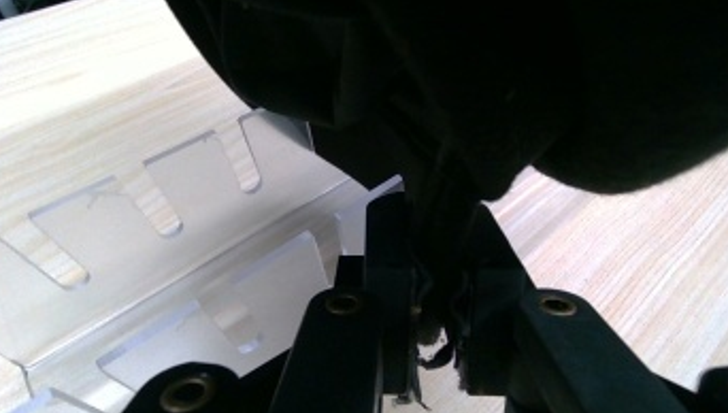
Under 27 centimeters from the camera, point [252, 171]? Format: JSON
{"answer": true}
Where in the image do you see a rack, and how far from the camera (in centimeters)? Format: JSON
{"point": [147, 233], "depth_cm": 18.6}
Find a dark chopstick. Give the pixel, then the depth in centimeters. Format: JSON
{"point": null, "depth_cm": null}
